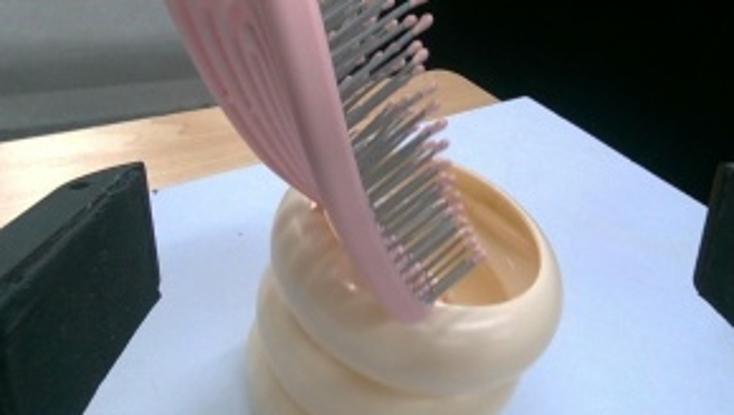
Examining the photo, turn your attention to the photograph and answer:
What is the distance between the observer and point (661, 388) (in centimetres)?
29.4

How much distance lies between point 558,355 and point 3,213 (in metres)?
0.303

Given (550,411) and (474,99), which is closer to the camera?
(550,411)

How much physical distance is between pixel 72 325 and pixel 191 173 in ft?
0.963

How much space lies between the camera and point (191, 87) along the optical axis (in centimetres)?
172.6

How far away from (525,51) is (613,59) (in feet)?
0.659

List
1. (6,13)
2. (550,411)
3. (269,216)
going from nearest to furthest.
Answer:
(550,411) → (269,216) → (6,13)

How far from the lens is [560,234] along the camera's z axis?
0.380m

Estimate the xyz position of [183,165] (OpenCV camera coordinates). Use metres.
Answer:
(-0.120, -0.028, 0.357)

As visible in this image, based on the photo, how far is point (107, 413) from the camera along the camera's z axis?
213 mm

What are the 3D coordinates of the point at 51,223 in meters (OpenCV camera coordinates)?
(-0.040, 0.002, 0.070)

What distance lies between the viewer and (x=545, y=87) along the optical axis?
123.5 cm

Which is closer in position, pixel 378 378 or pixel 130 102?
pixel 378 378

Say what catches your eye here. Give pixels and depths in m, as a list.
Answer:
- cream ringed cup [406, 373]: 0.165 m

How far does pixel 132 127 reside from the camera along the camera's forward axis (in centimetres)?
38.5

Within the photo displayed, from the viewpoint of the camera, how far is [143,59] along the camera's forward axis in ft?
5.841

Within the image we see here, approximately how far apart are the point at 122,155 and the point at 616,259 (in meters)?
0.335

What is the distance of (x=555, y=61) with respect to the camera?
1.198m
